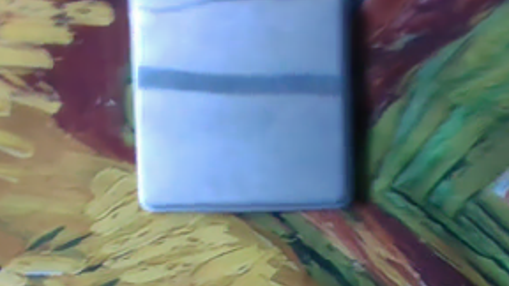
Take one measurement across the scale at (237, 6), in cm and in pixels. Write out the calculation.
Real size ≈ 10.1 cm
Opposite edges: (132, 82), (349, 72)
Size in pixels = √((349 - 132)² + (82 - 72)²) = 217 px
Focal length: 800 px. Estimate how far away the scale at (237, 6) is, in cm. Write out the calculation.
Depth = focal length × real size / size in pixels = 800 × 10.1 / 217 = 37.2 cm
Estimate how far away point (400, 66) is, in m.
0.366
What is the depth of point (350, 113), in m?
0.364
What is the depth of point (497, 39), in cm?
35.9
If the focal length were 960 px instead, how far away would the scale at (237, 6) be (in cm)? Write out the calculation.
Depth = focal length × real size / size in pixels = 960 × 10.1 / 217 = 44.7 cm
